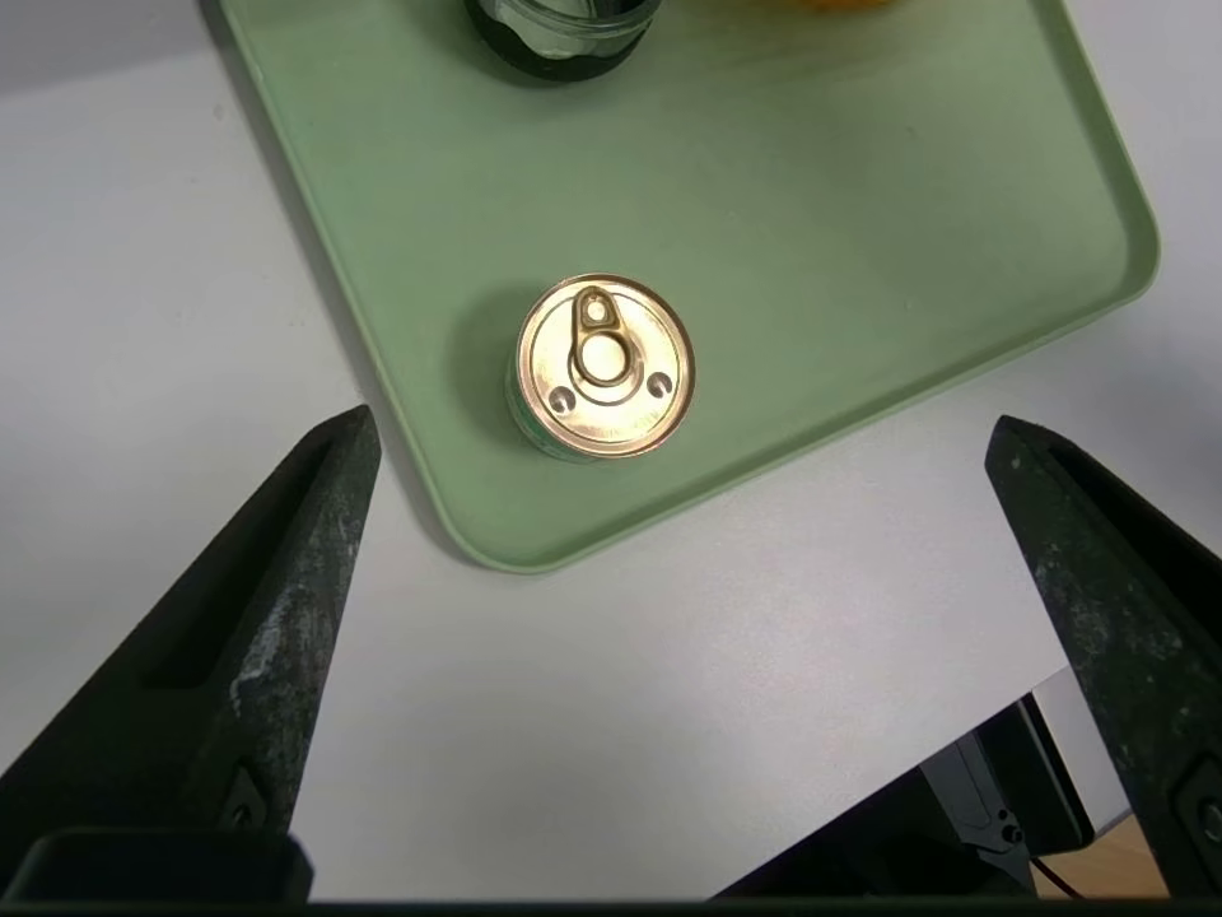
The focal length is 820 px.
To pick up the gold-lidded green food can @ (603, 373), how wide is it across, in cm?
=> roughly 6.6 cm
